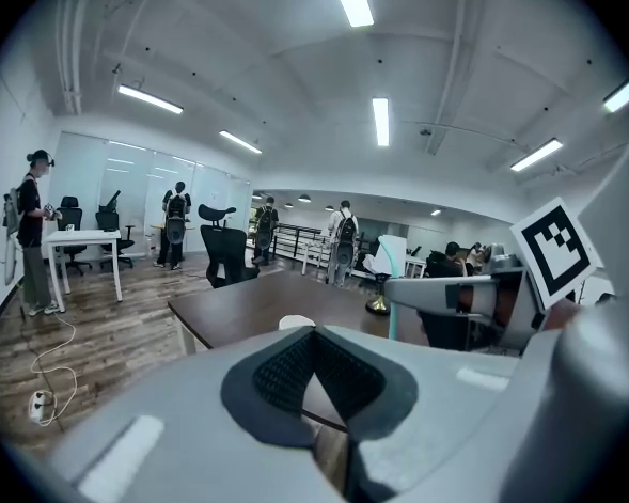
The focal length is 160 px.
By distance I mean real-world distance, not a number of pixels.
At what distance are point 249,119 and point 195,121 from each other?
1.294 meters

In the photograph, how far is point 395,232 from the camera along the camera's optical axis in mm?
4280

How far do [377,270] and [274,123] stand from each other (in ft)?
14.329

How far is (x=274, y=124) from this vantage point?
3.338 m

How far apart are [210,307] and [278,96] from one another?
373.5cm

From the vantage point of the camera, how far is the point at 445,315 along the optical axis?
0.109 meters

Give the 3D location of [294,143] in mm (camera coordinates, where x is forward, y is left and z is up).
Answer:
(4015, 564, 3056)

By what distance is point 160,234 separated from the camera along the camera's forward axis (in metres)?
2.352

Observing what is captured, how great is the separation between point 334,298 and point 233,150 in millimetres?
4844

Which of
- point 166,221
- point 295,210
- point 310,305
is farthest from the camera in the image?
point 295,210

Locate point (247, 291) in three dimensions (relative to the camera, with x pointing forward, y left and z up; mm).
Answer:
(734, 323, -193)

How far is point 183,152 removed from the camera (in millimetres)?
2673

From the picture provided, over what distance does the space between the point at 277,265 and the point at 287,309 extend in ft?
10.266

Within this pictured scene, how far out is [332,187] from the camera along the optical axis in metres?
3.766

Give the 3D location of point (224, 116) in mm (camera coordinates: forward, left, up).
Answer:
(2833, 2128, 3202)

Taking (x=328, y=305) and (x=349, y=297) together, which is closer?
(x=328, y=305)

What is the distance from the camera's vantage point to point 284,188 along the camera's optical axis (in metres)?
4.279

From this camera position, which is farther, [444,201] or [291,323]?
[444,201]

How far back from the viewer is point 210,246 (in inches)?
55.28

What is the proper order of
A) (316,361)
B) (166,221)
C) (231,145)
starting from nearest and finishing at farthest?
(316,361)
(166,221)
(231,145)

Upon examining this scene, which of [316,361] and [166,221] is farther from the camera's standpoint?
[166,221]

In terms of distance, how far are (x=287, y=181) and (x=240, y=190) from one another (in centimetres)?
150.1

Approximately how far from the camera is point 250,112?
289.5 centimetres
